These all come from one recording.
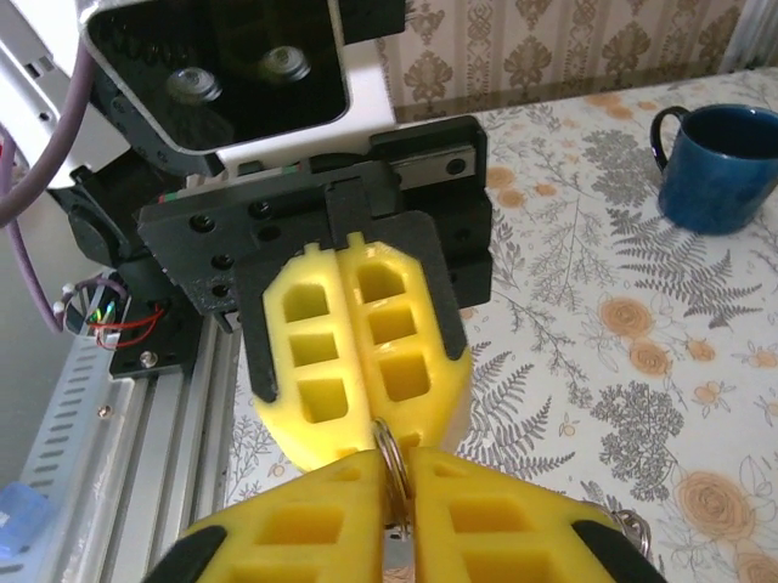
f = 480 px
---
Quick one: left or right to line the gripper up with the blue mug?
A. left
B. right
B
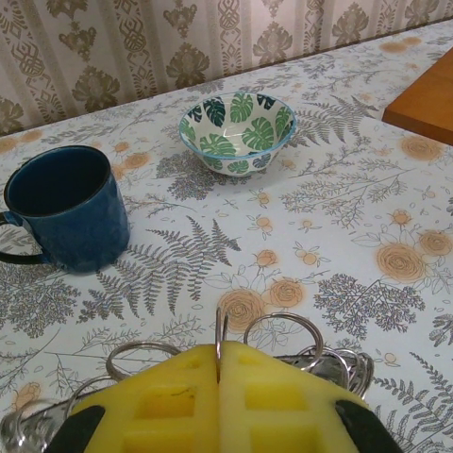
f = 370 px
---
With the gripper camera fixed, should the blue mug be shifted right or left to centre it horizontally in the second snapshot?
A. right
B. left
A
